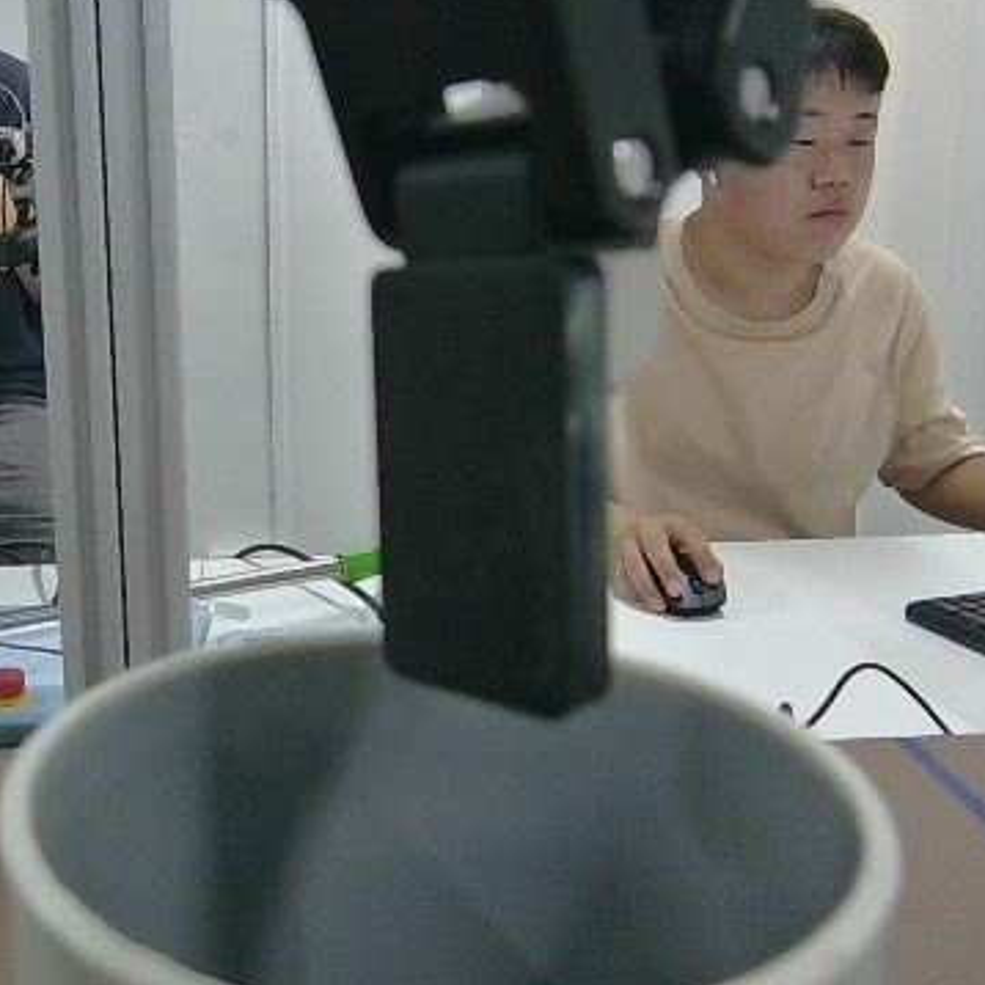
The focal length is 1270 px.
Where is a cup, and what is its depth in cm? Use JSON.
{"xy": [326, 890], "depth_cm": 16.1}
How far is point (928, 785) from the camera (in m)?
0.619
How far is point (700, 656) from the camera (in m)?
1.056
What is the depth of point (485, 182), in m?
0.127
